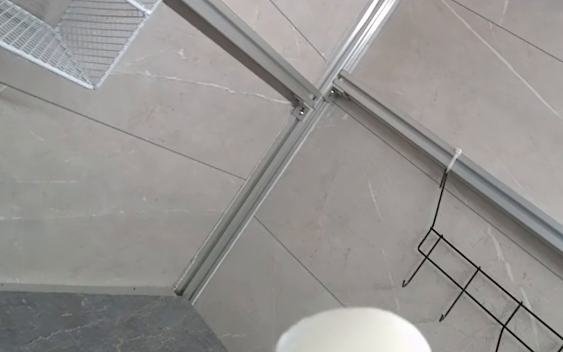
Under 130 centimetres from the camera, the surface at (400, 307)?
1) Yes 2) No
1)
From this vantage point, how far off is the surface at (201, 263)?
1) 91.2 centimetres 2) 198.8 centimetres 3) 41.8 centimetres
1)
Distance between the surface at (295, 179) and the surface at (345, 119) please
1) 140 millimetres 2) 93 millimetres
1)
